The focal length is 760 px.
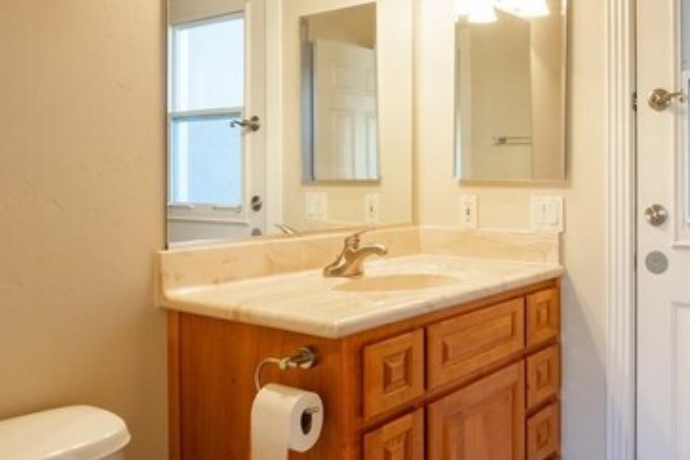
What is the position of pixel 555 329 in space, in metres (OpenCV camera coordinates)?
(0.64, 0.30, 2.22)

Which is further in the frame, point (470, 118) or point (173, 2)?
point (470, 118)

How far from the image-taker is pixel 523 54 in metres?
2.33

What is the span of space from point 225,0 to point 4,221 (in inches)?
31.5

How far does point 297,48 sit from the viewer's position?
223 cm

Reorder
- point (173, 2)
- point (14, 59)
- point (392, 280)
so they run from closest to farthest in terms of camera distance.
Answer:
1. point (14, 59)
2. point (173, 2)
3. point (392, 280)

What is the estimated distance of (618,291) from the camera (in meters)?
2.14

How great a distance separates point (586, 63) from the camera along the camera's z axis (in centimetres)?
222

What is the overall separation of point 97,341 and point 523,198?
1.33 m

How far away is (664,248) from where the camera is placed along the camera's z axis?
6.78 ft

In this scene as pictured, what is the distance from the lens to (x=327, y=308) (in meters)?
1.54

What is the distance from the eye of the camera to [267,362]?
1510mm

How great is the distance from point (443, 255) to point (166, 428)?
3.64 feet

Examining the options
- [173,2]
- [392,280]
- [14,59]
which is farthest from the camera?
[392,280]

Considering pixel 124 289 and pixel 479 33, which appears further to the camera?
pixel 479 33

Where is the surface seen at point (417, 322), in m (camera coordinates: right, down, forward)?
(0.16, 0.20, 1.63)

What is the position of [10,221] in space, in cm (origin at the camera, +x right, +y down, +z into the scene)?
(-64, -1, 152)

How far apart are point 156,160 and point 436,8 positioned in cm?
121

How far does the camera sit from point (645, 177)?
2.09 meters

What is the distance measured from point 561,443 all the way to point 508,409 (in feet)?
1.40

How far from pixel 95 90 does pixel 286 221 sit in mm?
663

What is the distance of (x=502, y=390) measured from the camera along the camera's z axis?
1922mm

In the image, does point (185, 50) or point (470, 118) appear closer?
point (185, 50)
